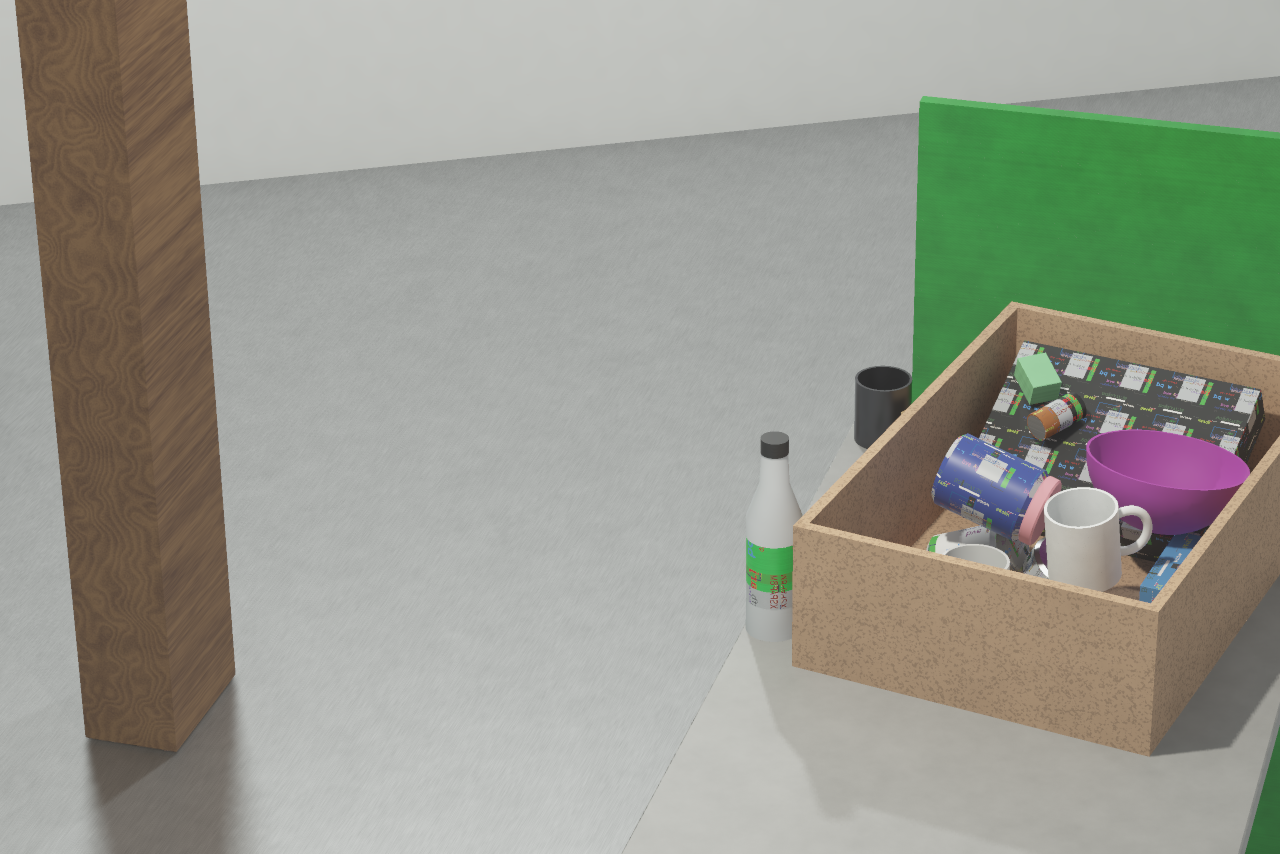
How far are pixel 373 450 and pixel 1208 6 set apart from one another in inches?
88.76

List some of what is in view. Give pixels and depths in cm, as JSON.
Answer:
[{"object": "block", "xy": [1037, 378], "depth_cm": 410.9}, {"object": "mug", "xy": [1088, 537], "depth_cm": 380.5}]

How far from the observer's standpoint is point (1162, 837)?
11.666ft

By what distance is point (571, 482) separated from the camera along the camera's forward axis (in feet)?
19.565

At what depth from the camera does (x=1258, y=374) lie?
4117mm

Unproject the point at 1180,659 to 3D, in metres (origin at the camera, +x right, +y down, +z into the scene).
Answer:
(0.552, 0.238, 3.715)

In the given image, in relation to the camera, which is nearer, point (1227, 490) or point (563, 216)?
point (1227, 490)

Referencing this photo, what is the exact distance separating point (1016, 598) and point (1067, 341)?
2.010 feet

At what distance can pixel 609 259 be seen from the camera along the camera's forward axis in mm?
6733

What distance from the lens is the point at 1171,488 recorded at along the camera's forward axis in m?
3.858

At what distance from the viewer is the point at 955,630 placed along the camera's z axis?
373.1 centimetres

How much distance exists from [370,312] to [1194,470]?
2.769 m

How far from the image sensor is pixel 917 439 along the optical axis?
4016mm

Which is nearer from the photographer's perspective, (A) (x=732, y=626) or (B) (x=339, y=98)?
(A) (x=732, y=626)

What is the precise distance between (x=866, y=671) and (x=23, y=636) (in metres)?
2.100

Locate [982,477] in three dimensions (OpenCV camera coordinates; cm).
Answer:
(36.4, 5.4, 386.2)

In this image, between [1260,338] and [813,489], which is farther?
[813,489]

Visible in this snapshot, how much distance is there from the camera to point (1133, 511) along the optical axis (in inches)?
151.14
